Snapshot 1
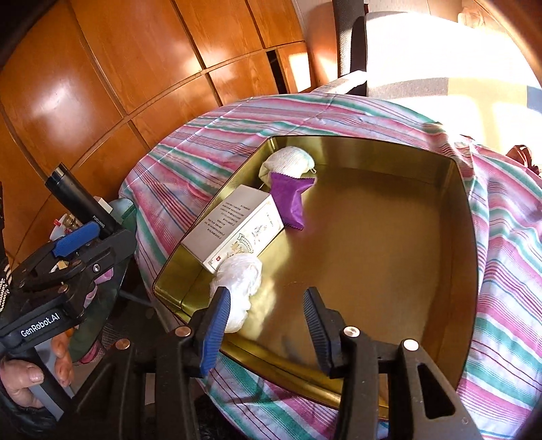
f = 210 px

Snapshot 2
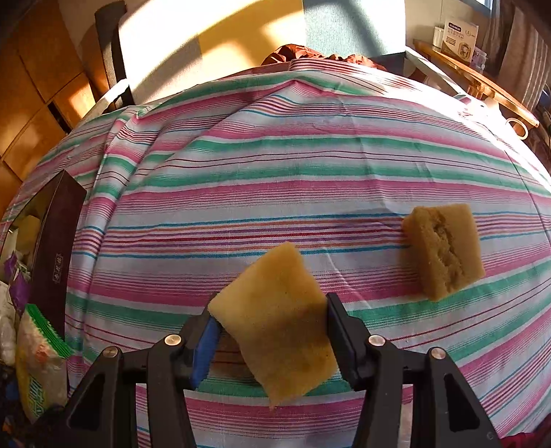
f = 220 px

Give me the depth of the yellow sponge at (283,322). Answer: Depth: 10 centimeters.
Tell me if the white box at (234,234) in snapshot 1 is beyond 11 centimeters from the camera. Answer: Yes
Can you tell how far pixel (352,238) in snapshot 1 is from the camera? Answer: 21 centimeters.
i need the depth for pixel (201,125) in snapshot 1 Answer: Pixel (201,125) in snapshot 1 sits about 59 centimeters away.
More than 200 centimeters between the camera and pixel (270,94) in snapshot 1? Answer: No
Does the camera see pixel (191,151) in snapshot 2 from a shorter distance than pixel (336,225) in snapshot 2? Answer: No
